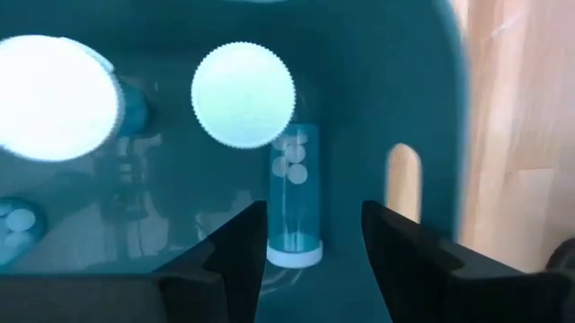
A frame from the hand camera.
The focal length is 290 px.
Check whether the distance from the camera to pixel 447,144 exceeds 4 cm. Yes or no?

Yes.

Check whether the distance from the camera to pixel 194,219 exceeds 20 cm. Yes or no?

No.

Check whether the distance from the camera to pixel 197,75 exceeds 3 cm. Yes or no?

Yes.

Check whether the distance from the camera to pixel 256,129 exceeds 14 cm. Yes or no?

No.

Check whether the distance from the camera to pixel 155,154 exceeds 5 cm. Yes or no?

Yes.

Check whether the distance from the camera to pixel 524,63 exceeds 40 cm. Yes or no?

No.

